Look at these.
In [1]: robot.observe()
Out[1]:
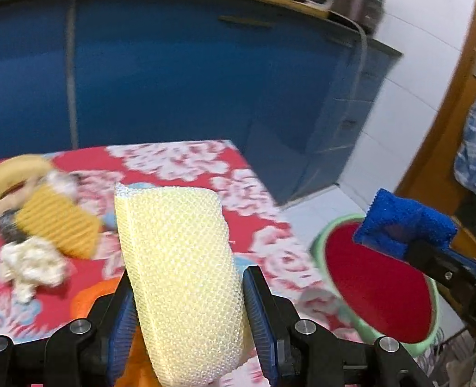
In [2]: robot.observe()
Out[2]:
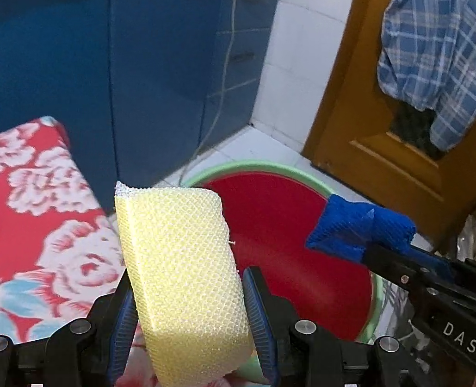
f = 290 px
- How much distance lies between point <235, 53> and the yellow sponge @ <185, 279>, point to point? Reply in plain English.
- The yellow sponge @ <185, 279> lies at a distance from point <235, 53> of about 1005 mm.
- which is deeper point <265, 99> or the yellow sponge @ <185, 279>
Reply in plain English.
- Of the pair point <265, 99> and the yellow sponge @ <185, 279>, the one farther out is point <265, 99>.
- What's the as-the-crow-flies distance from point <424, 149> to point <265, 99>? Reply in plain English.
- The actual distance between point <424, 149> and point <265, 99> is close to 741 mm.
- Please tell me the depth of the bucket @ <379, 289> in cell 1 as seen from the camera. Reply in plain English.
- The z-distance from the camera to the bucket @ <379, 289> in cell 1 is 483 mm.
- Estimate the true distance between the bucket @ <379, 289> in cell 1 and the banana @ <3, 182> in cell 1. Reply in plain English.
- The Euclidean distance from the bucket @ <379, 289> in cell 1 to the banana @ <3, 182> in cell 1 measures 634 mm.
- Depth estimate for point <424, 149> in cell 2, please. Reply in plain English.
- The range from the camera to point <424, 149> in cell 2 is 944 mm.
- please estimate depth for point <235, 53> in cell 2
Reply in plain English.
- The distance from the camera to point <235, 53> in cell 2 is 951 mm.
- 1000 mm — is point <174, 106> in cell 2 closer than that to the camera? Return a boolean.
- true
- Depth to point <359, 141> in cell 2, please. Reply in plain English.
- The camera is separated from point <359, 141> in cell 2 by 1067 mm.
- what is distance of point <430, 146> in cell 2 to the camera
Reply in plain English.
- Relative to the camera, point <430, 146> in cell 2 sits at a depth of 922 mm.
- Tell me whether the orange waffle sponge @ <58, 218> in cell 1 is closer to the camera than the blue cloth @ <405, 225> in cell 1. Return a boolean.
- false
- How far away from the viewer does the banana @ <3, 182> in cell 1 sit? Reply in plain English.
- The estimated depth of the banana @ <3, 182> in cell 1 from the camera is 263 mm.
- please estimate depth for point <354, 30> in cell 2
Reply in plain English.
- In camera coordinates, point <354, 30> in cell 2 has a depth of 845 mm.
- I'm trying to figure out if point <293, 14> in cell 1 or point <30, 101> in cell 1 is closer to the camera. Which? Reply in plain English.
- When point <293, 14> in cell 1 and point <30, 101> in cell 1 are compared by distance to the camera, the closer is point <30, 101> in cell 1.
